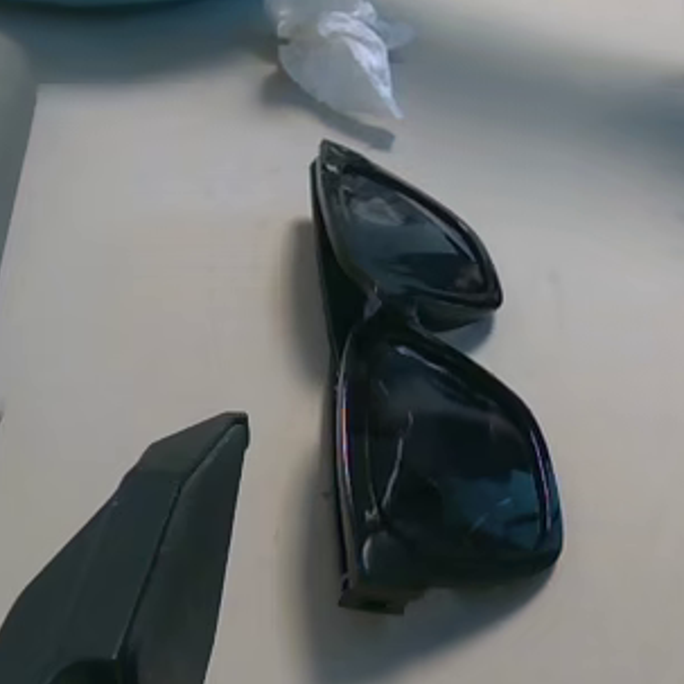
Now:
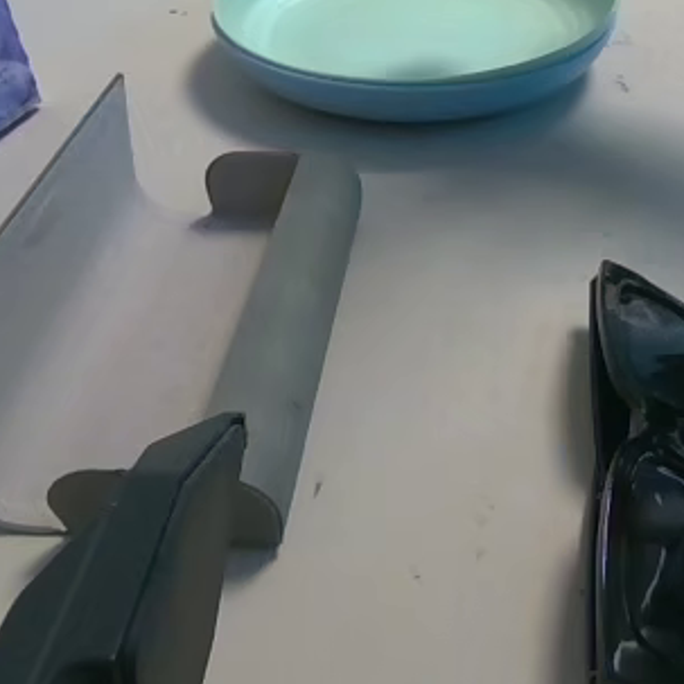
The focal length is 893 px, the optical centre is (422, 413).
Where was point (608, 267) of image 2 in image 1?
[327, 149]
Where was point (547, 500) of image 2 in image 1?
[280, 401]
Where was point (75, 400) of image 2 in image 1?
out of view
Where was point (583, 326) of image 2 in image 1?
[305, 216]
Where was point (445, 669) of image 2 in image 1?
hidden
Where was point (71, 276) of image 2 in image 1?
out of view
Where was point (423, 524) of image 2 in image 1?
[135, 443]
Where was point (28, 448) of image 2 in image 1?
out of view
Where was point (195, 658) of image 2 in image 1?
on the gripper
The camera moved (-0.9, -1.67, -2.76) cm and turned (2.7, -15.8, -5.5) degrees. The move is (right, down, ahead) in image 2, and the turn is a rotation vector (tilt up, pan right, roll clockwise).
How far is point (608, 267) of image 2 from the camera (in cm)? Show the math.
Match in image 1: (327, 149)
Lens distortion: small
Corrected for the turn = (327, 149) rotated by (-2.7, 15.8, 5.5) degrees = (598, 195)
Parallax in y = 195 - 267 = -72 px
Pixels from centre = 195 - 413 = -218 px
Depth = (focal length * move down - pixels from centre * move ahead) / parallax = (893 * (-1.67) - (-218) * (-2.76)) / (-72) = (-1491.31 - 601.68) / (-72) = -2092.99 / (-72) = 29.1 cm
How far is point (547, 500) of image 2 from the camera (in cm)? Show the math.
Match in image 1: (280, 401)
Lens distortion: small
Corrected for the turn = (280, 401) rotated by (-2.7, 15.8, 5.5) degrees = (527, 442)
Parallax in y = 442 - 500 = -58 px
Pixels from centre = 442 - 413 = 29 px
Depth = (focal length * move down - pixels from centre * move ahead) / parallax = (893 * (-1.67) - 29 * (-2.76)) / (-58) = (-1491.31 - (-80.04)) / (-58) = -1411.27 / (-58) = 24.3 cm
